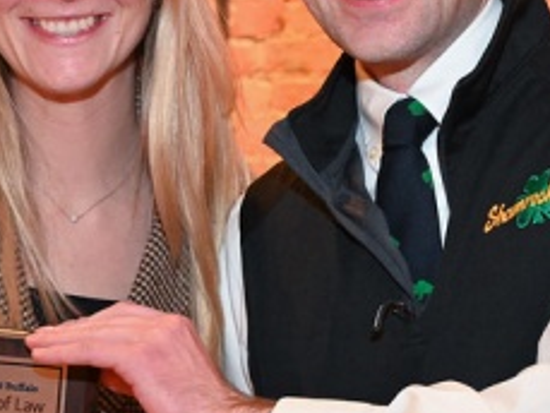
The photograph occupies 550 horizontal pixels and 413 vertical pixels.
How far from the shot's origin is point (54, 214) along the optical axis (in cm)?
212

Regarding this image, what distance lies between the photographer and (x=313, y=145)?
1.86m

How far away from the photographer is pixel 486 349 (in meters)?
1.62

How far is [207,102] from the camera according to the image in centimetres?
215

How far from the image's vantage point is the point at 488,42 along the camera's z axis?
1.78 m

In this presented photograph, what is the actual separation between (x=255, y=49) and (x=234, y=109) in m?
1.71

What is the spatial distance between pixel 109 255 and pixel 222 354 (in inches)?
9.1

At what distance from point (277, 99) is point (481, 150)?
2.24 metres

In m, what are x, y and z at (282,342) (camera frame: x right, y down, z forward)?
(0.01, 0.16, 1.83)

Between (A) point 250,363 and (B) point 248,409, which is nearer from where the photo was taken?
(B) point 248,409

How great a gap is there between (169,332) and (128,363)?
54 mm

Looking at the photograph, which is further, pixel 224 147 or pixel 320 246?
pixel 224 147

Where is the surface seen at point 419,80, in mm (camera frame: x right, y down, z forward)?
(165, -144, 1784)

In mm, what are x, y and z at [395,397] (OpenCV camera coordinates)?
(126, 201, 1654)

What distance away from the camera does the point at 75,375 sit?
1710mm

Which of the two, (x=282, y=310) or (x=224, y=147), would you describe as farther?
(x=224, y=147)

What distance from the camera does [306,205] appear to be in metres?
1.88

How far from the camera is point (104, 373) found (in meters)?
1.74

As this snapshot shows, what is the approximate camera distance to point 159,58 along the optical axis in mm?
2120

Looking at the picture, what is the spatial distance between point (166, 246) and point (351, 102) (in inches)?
14.4

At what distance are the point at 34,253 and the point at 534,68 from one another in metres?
0.71
